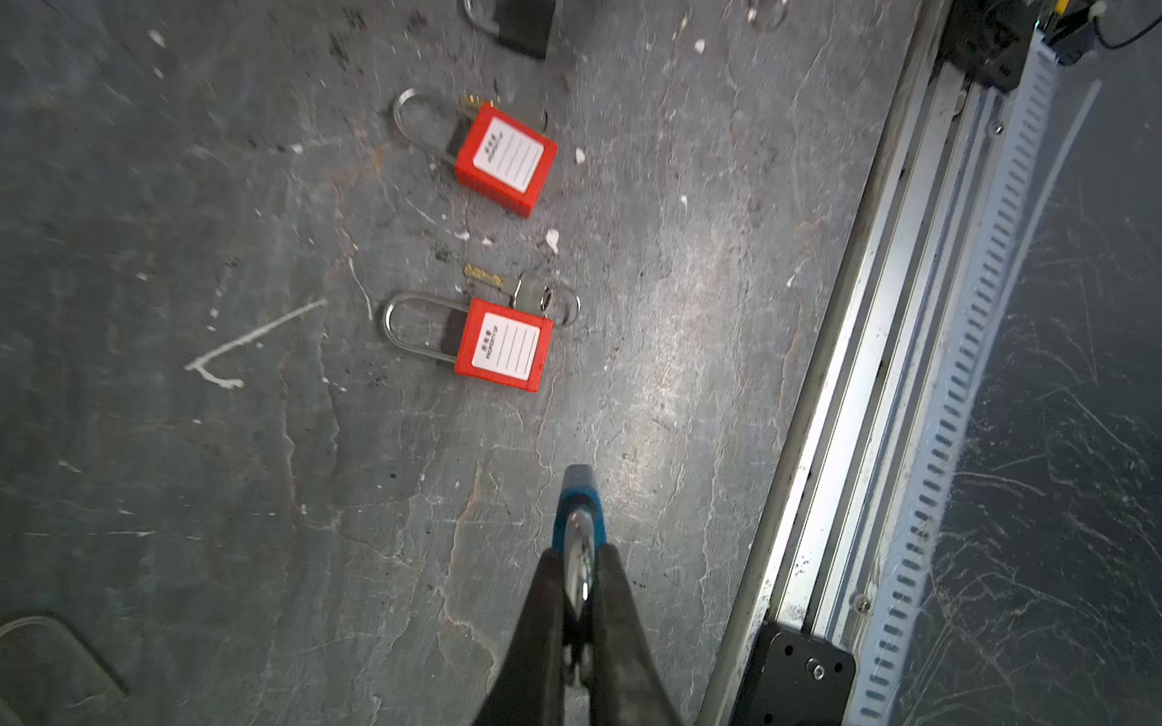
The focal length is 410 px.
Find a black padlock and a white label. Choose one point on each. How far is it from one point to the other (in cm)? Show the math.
Black padlock: pixel (518, 26), depth ≈ 23.5 cm
White label: pixel (510, 152), depth ≈ 22.0 cm
Offset across the image ≈ 7.5 cm
Depth offset = 23.5 - 22.0 = 1.5 cm
Straight-line distance = √(offset across the image² + depth offset²) = √(7.5² + 1.5²) = 7.6 cm
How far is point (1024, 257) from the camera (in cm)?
32.2
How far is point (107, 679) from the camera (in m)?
0.191
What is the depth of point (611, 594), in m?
0.076
